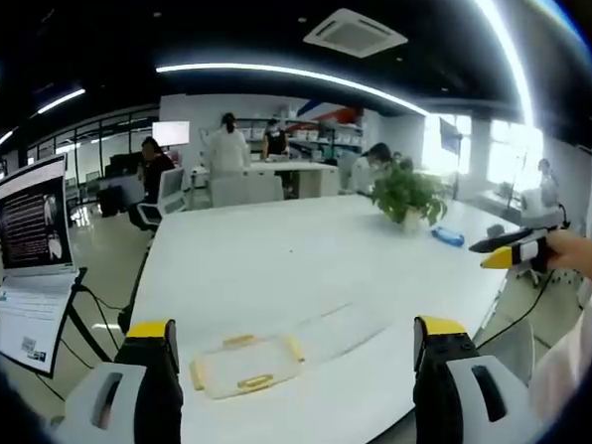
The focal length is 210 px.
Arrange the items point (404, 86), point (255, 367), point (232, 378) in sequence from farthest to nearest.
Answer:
point (404, 86) → point (255, 367) → point (232, 378)

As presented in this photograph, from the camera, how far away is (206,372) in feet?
0.923

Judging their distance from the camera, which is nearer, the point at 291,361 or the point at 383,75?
the point at 291,361

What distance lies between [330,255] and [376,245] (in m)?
0.208

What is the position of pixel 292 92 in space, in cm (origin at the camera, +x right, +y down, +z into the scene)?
(-8.0, -297.0, 421.0)

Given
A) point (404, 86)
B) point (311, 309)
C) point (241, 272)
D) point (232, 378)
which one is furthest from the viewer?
point (404, 86)

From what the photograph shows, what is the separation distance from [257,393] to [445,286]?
581 millimetres

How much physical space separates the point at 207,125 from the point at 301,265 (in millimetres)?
4272

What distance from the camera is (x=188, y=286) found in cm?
50.7

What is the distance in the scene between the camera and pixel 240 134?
2215 millimetres

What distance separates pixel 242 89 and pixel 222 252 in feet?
14.385

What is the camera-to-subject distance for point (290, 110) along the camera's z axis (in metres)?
4.447

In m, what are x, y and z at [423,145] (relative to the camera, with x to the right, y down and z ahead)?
(3.293, -1.973, 4.466)

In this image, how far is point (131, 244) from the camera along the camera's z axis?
221.5cm

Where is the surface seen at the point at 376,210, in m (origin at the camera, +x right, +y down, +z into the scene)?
(0.482, -0.071, 1.193)

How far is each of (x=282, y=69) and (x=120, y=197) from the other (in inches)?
142.68

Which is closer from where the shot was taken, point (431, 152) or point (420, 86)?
point (420, 86)

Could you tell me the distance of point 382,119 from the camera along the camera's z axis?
5.296m

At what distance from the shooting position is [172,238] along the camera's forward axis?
76.9 cm

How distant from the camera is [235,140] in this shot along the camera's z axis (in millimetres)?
2171

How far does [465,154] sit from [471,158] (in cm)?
17.9

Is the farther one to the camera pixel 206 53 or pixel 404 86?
pixel 404 86

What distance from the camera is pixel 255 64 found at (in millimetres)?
2660
